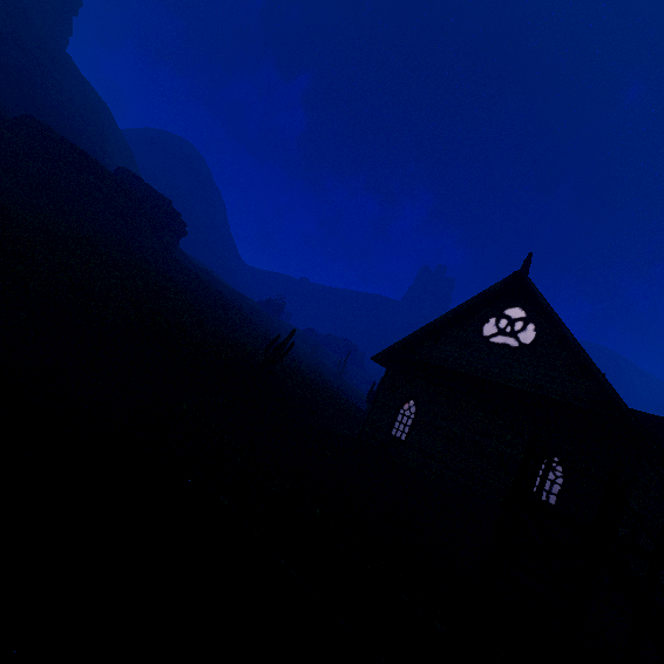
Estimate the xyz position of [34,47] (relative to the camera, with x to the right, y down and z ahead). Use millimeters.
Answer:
(-37683, -36058, 46246)

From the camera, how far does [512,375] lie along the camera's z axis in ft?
48.6

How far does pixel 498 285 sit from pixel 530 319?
1.88 metres

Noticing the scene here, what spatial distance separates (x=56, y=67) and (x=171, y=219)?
1211 inches

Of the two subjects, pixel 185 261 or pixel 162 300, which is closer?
pixel 162 300

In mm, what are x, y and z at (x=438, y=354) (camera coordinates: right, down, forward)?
(4887, 1065, 17358)

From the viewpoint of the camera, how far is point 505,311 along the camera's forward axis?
16.1 meters

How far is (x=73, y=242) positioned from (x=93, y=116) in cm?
4751

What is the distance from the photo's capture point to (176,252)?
47.2 m

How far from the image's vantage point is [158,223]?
3870cm

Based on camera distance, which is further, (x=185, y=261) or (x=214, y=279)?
(x=214, y=279)

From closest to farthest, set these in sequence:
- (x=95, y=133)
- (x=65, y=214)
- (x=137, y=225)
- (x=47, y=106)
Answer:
(x=65, y=214) < (x=137, y=225) < (x=47, y=106) < (x=95, y=133)

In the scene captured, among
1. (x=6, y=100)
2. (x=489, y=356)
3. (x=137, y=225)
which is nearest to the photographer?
(x=489, y=356)

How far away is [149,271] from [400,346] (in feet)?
59.2

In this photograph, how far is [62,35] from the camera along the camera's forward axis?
55.1 m

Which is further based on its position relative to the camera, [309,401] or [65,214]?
[65,214]

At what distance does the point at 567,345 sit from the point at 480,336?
3.23 m

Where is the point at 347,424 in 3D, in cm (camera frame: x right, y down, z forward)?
(111, 634, 2588)

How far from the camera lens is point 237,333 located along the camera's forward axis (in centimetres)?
2990

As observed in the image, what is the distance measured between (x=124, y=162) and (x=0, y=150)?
151 ft

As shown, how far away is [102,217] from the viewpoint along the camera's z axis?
2932 centimetres

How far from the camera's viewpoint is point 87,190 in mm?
31309

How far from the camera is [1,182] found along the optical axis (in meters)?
22.7
